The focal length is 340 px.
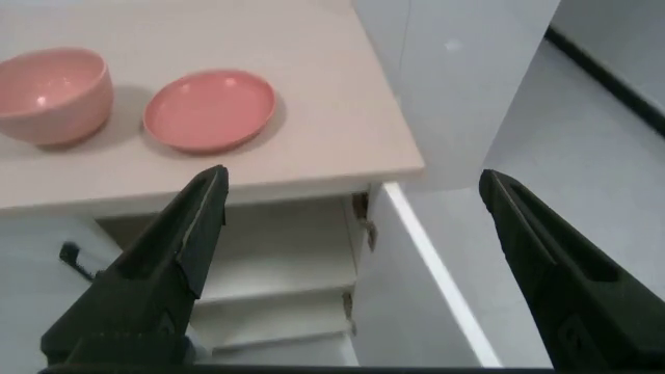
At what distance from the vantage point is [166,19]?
688mm

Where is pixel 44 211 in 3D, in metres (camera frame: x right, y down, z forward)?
(-0.318, 0.030, 0.373)

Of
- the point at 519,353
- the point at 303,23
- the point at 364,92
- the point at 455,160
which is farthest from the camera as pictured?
the point at 455,160

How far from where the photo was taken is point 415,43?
94.6cm

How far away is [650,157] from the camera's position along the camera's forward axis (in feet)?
5.29

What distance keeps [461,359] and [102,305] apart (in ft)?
1.13

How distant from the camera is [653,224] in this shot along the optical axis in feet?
4.51

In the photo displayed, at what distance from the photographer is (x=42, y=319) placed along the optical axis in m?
0.63

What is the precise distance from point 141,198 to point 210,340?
66.1 cm

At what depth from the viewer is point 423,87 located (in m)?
1.08

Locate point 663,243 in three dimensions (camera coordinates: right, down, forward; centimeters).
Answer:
(130.3, 23.4, 132.1)

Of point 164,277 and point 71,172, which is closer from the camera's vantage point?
point 164,277

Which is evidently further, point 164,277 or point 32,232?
point 32,232

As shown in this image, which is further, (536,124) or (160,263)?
(536,124)

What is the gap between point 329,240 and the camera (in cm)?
77.9

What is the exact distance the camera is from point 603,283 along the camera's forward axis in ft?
0.24

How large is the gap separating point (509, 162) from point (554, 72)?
0.86 metres

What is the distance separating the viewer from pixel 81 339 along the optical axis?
61mm

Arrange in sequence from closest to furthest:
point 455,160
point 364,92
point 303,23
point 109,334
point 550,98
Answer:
point 109,334
point 364,92
point 303,23
point 455,160
point 550,98

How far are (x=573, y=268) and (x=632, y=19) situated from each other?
2.27 meters

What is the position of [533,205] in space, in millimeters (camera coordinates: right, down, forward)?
(61, 6, 102)

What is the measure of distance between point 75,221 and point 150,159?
0.12m

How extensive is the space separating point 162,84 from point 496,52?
92.8 centimetres
